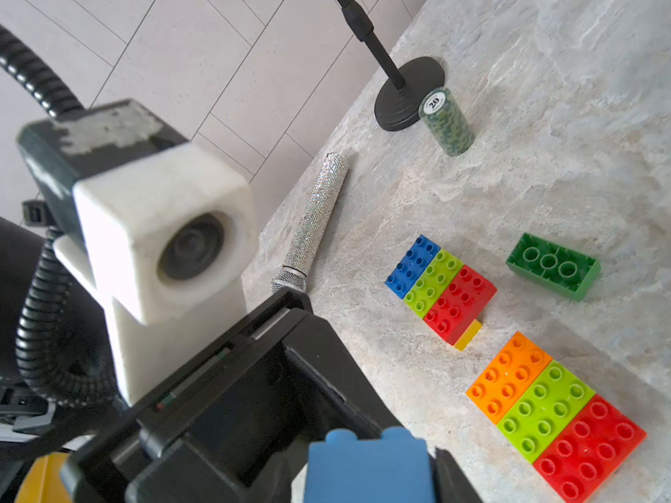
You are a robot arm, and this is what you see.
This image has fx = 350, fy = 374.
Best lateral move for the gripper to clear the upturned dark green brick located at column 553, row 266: left.
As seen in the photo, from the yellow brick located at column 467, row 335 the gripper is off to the left.
